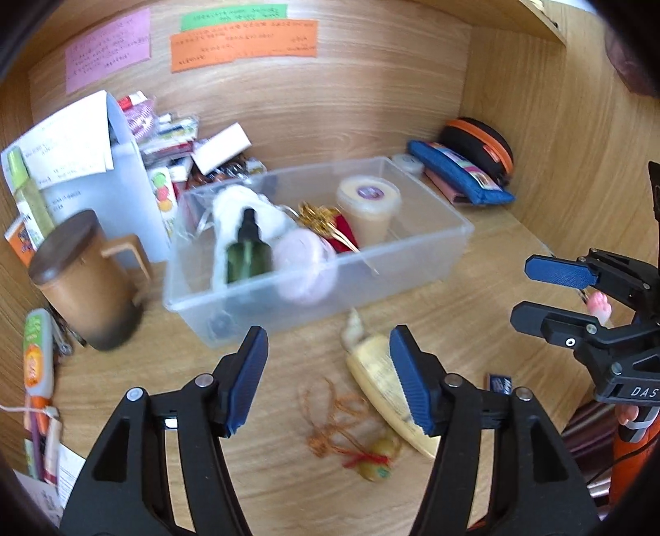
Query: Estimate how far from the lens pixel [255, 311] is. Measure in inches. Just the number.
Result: 6.6
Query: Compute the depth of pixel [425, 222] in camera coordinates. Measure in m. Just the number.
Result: 0.259
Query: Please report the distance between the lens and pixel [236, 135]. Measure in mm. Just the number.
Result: 255
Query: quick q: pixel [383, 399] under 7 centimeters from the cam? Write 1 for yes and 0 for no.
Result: 0
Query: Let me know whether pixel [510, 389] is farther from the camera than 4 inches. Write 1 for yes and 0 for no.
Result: 1
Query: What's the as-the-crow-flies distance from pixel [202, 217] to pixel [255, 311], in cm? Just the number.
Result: 14.1
